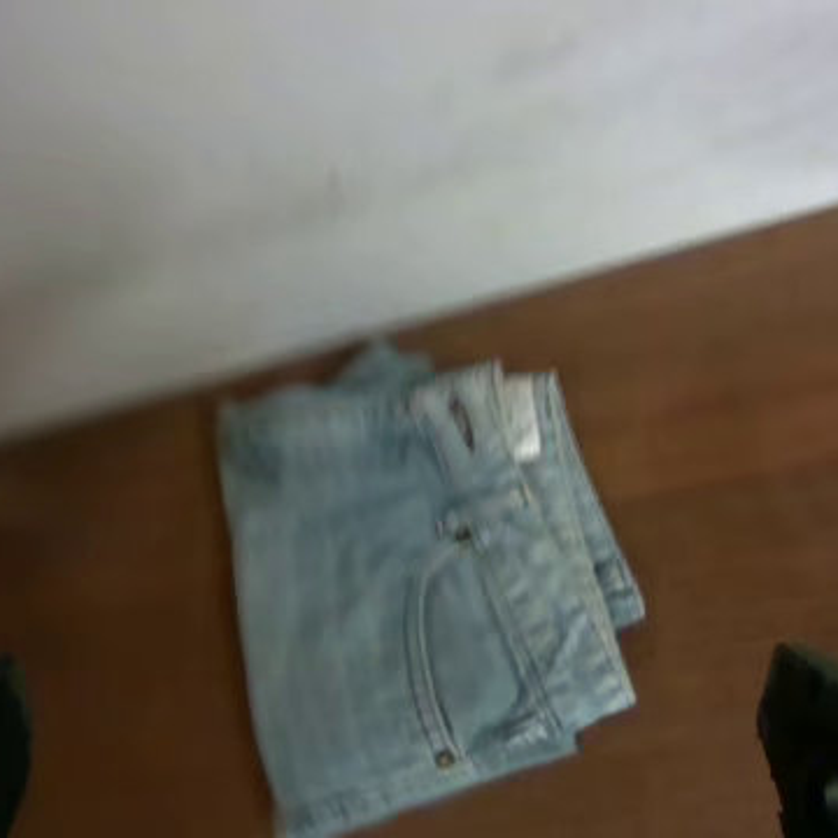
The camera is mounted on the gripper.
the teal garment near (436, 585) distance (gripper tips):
12.5 inches.
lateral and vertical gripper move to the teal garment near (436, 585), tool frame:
Right: 0.8 inches / down: 7.3 inches.
